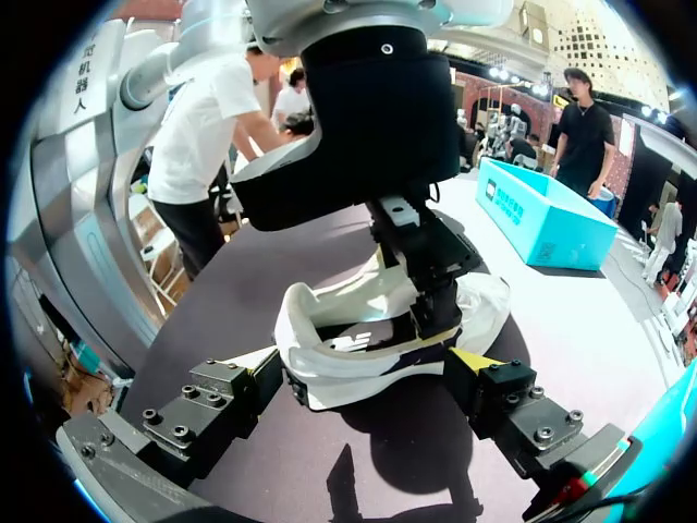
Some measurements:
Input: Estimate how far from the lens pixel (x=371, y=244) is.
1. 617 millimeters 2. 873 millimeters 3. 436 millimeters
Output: 3. 436 millimeters
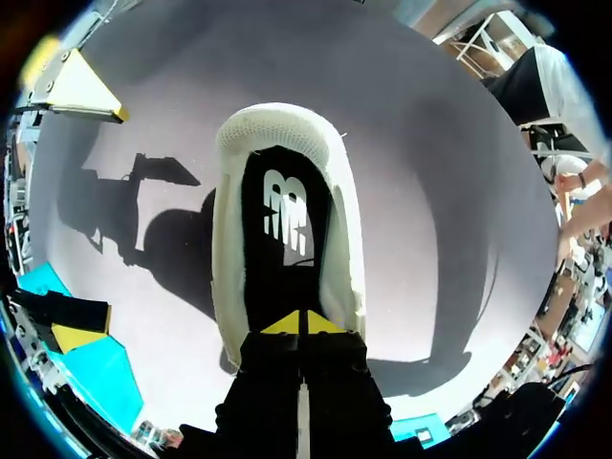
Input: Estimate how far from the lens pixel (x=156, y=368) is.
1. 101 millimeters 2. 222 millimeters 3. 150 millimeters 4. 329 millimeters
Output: 2. 222 millimeters
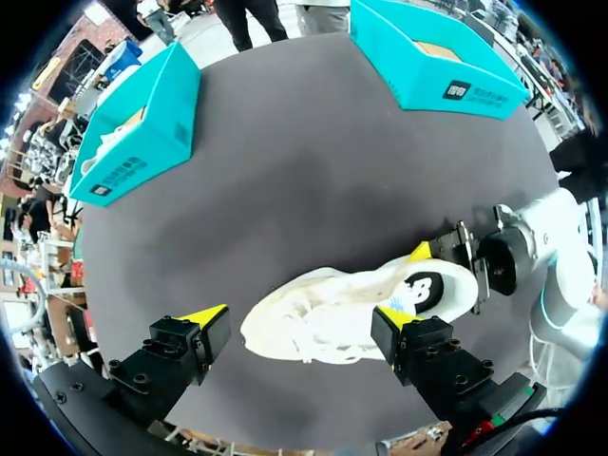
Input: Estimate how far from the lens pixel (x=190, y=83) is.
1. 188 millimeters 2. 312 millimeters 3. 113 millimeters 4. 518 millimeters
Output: 2. 312 millimeters
